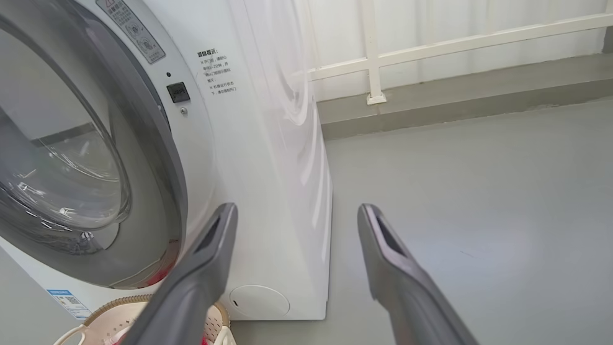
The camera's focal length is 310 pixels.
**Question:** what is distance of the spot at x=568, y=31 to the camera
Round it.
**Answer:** 114 cm.

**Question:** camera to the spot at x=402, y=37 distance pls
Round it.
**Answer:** 125 cm.

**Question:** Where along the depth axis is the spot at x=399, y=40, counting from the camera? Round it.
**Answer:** 126 cm.

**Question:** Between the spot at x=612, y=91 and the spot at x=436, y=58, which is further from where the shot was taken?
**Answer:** The spot at x=436, y=58.

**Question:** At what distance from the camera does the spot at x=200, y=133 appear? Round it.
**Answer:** 39 cm.

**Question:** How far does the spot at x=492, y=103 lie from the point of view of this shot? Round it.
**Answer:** 113 cm.

